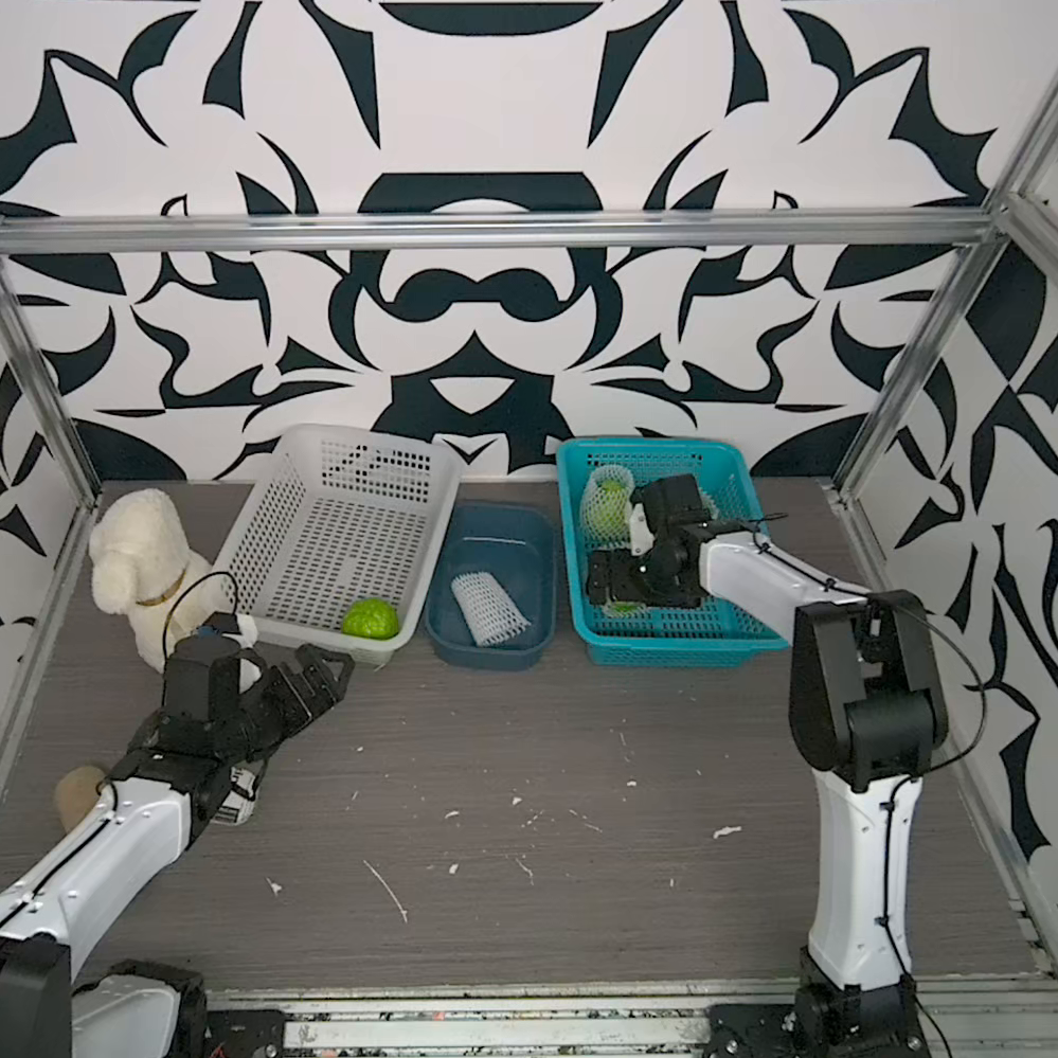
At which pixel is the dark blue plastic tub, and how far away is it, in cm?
(518, 543), 115.3 cm
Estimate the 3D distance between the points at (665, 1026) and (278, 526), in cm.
75.4
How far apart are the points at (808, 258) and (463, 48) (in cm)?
49.3
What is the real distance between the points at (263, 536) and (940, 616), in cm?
90.9
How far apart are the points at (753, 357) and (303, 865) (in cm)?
88.3
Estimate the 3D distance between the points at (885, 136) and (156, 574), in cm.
94.1
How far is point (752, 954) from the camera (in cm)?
82.3
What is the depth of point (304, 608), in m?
1.080
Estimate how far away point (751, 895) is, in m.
0.854
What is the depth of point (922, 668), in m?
0.596
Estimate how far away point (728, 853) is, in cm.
88.4
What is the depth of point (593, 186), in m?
0.928
